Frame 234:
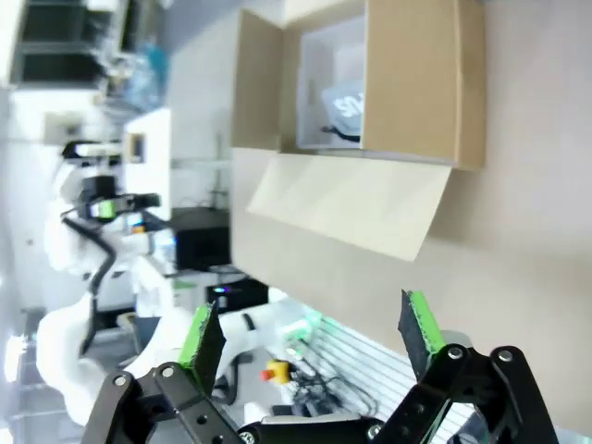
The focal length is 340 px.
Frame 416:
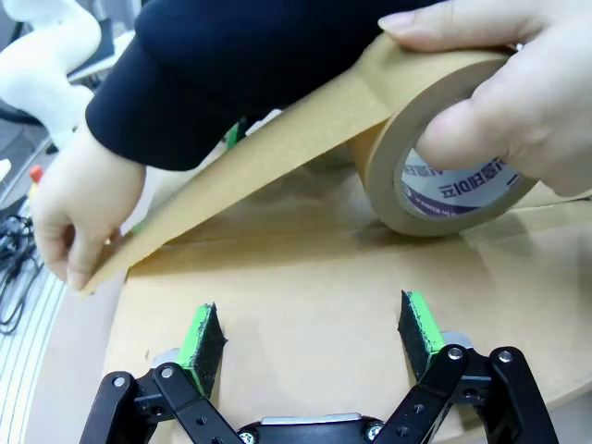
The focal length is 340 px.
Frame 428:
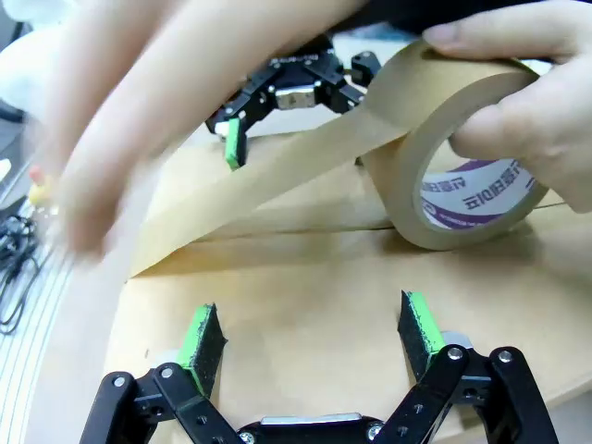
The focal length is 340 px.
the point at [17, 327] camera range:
434 millimeters.
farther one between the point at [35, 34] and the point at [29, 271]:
The point at [29, 271].
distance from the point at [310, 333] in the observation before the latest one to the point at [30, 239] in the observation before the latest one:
704 millimeters.
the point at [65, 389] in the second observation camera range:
236 millimeters.
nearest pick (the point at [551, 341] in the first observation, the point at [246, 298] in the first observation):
The point at [551, 341] in the first observation.
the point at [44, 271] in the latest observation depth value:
523 millimeters.
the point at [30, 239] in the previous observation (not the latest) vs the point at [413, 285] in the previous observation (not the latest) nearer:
The point at [413, 285] in the previous observation (not the latest).
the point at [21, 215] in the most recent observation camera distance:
647 millimeters.
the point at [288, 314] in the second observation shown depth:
160 millimeters.
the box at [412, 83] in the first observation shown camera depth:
355 millimeters.
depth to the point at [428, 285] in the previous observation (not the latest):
155 millimeters.
